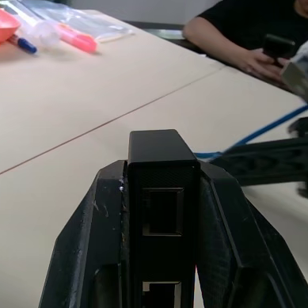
Estimate how far from the lens point (83, 139) is. In inches, please. No need to be exact. Answer: 11 inches.
Let me know how far beyond the box at (162, 217) the seated person at (302, 12) sits along the viewing direction. In inches, please. No need to be exact. Answer: 33 inches.
Checking: how far is point (51, 46) from my camera right now, in inches? No need to be exact. Answer: 18 inches.
I need to know: is point (58, 21) over 32 inches from the camera? Answer: No.
hey which is further back, point (100, 207) or point (251, 35) Answer: Point (251, 35).
What's the depth of point (158, 186) in this frame, in inches? No need to be exact. Answer: 3 inches.
What's the 3D distance the box at (162, 217) to the seated person at (302, 12), in inches? No need to be exact. Answer: 41 inches.
what is distance between point (251, 35) and point (100, 207)
In inches, please. No need to be exact. Answer: 39 inches.
